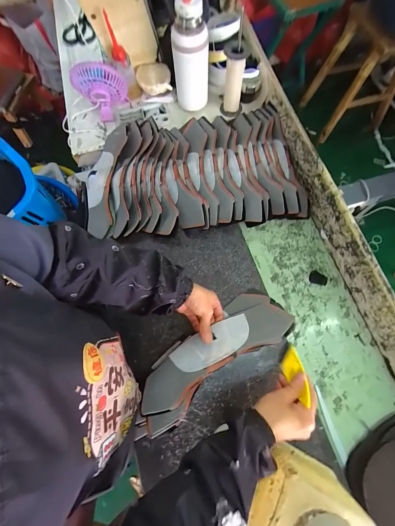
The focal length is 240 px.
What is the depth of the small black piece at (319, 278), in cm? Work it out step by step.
Endpoints: (308, 278), (327, 278)
Actual size ~ 4.4 cm
Size in pixels = 327 - 308 = 19 px
Distance from the camera = focal length * actual size / size in pixels = 240 * 4.4 / 19 = 55.6 cm
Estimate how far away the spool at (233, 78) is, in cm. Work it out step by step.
Endpoints: (237, 40), (233, 116)
Actual size ~ 18.9 cm
Size in pixels = sqrt((237 - 233)**2 + (116 - 40)**2) = 76 px
Distance from the camera = focal length * actual size / size in pixels = 240 * 18.9 / 76 = 59.7 cm
